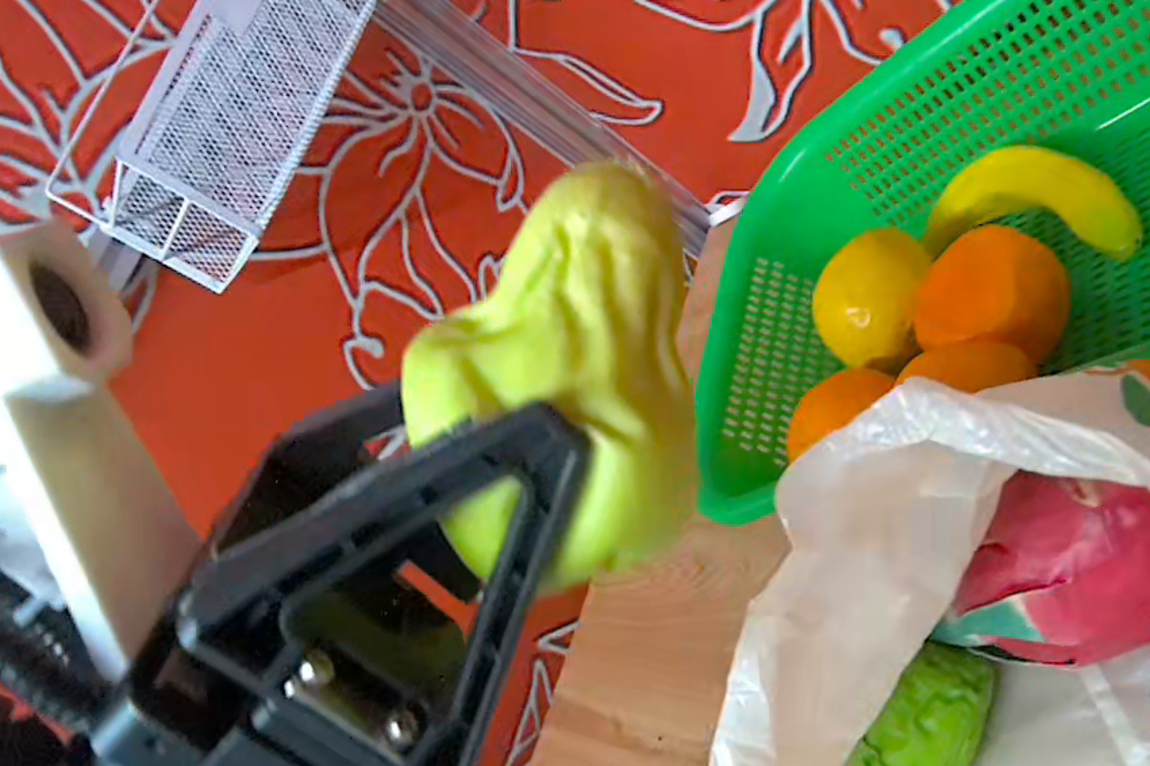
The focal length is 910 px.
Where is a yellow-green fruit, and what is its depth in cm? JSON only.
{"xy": [572, 331], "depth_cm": 19.6}
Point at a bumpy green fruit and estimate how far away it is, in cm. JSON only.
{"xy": [923, 742], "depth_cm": 38.0}
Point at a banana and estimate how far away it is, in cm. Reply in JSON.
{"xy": [1022, 179], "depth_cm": 49.0}
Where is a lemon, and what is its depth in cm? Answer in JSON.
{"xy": [869, 280], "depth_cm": 50.7}
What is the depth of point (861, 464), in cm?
27.4
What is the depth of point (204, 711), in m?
0.180
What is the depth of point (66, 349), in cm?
18.5
